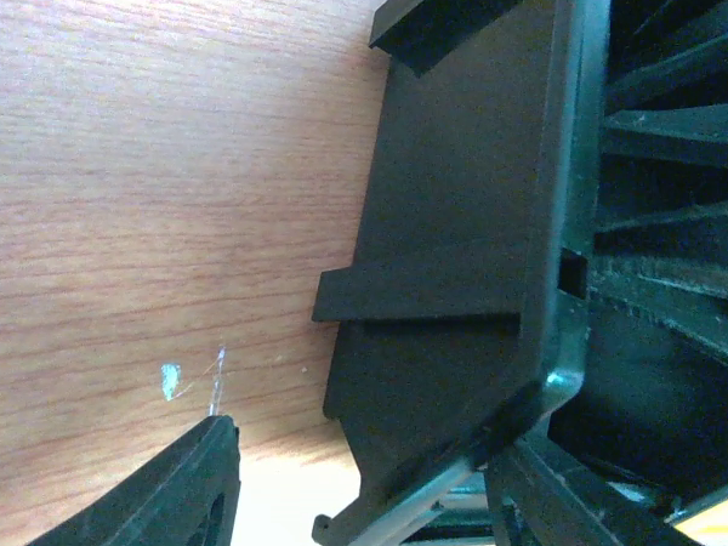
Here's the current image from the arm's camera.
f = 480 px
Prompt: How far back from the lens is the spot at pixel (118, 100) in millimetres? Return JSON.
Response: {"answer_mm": 111}

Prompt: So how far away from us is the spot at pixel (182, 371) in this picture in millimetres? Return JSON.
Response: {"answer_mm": 113}

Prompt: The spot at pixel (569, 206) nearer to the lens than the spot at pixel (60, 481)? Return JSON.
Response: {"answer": true}

